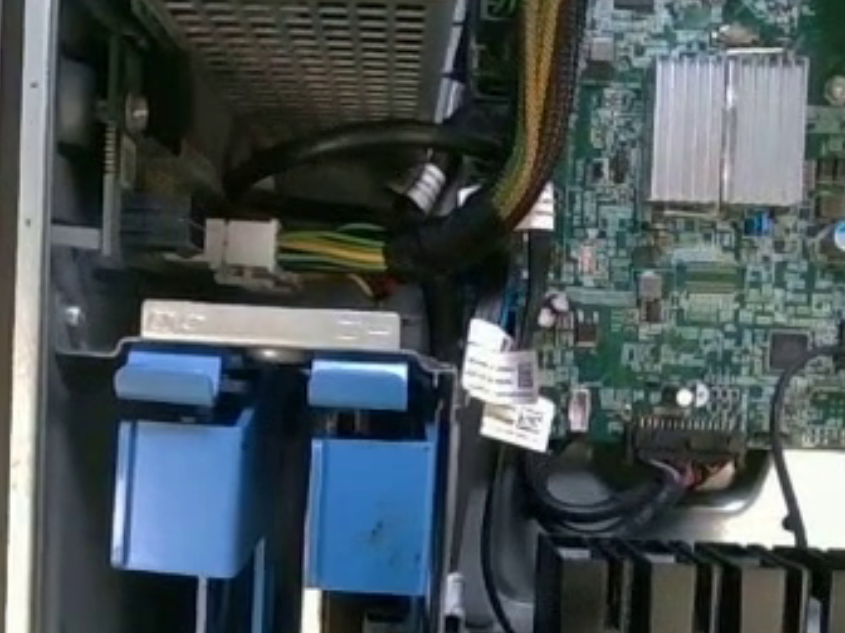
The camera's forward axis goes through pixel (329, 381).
<question>Using the camera axes x right, y down, z forward, what are the x, y, z coordinates of the finned aluminium heatsink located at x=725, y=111 in cm?</question>
<answer>[11.6, -7.9, 28.9]</answer>
